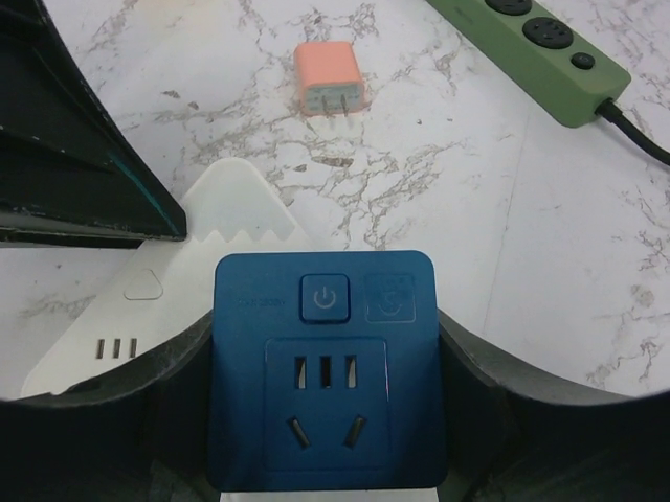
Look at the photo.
Operator: Viewing the camera frame correctly, on which side of the gripper is the white power strip, right or left? Format: JSON
Robot: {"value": "left"}
Operator: If I'm facing the camera, should I look to my left or right of the white power strip to find the plug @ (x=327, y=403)? Format: JSON
Robot: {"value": "left"}
Operator: If a printer prints this photo starting from its top edge, which of the plug or the white power strip gets printed first? Format: JSON
Robot: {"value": "the white power strip"}
Operator: If the photo were flipped upside down, which of the plug or the white power strip would end up nearer the bottom edge? Format: JSON
Robot: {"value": "the white power strip"}
